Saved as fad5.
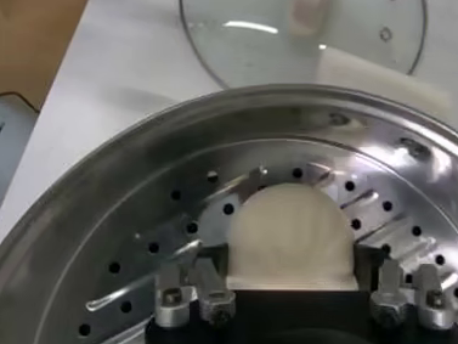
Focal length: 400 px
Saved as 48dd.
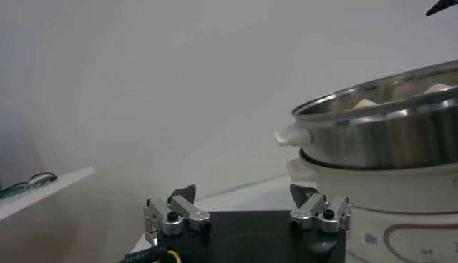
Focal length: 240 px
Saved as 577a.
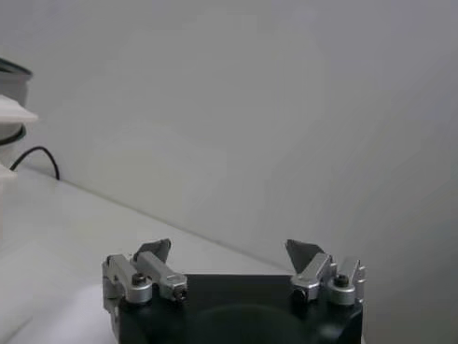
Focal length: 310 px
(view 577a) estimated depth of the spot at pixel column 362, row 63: 0.508 m.
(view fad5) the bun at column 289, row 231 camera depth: 0.220 m.
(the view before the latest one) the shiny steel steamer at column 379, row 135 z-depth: 0.249 m.
